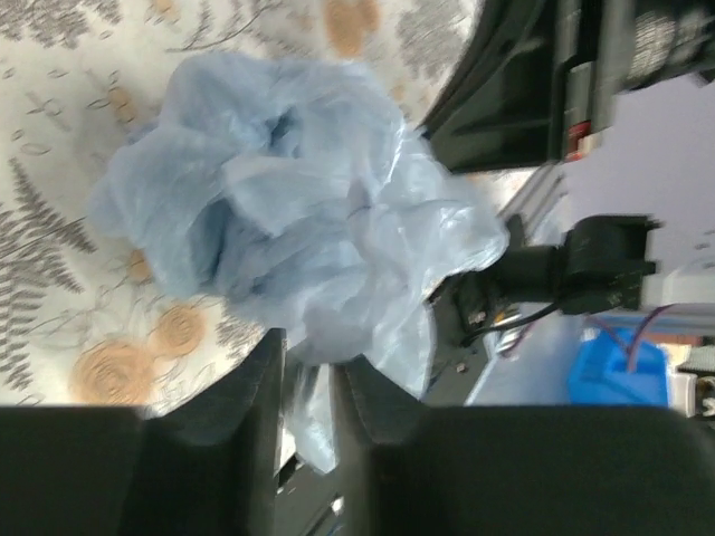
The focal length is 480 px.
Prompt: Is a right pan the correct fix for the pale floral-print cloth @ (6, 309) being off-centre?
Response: no

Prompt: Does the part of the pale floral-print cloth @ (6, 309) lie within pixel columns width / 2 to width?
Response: no

